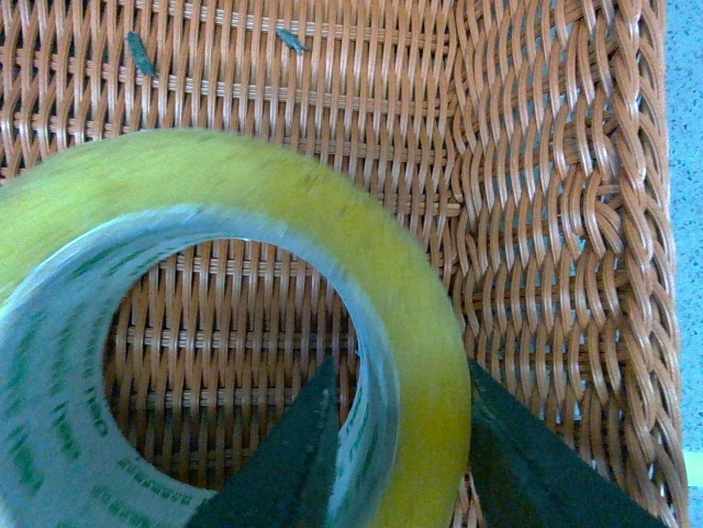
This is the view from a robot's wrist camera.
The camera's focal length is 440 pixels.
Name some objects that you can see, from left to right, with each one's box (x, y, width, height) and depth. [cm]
- brown wicker basket: [0, 0, 689, 527], 13.2 cm
- green plastic scrap: [126, 32, 32, 46], 14.3 cm
- green plastic scrap: [277, 28, 33, 27], 15.3 cm

